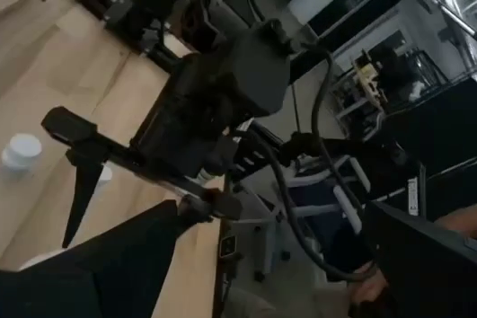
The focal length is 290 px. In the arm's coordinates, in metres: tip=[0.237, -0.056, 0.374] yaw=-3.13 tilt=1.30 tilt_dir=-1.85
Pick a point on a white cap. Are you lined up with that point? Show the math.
White cap: at (22, 151)
Spot straight below the gripper: below the image
Gap right in the image: about -0.099 m
Gap up in the image: about 0.204 m
Image right, in the arm's axes = (cos(yaw), sin(yaw)) = (cos(-3.13), sin(-3.13)) = (-1.000, -0.012)
Image up, in the arm's axes = (-sin(yaw), cos(yaw)) = (0.012, -1.000)
Move = gap right * image right + gap up * image up = -0.099 * (-1.000, -0.012) + 0.204 * (0.012, -1.000) = (0.101, -0.203) m
Target = tip + move = (0.237, -0.056) + (0.101, -0.203) = (0.338, -0.259) m
Length of the move = sqrt(0.101^2 + (-0.203)^2) = 0.227 m
Lined up (within 0.02 m)? 0.227 >= 0.02, so no
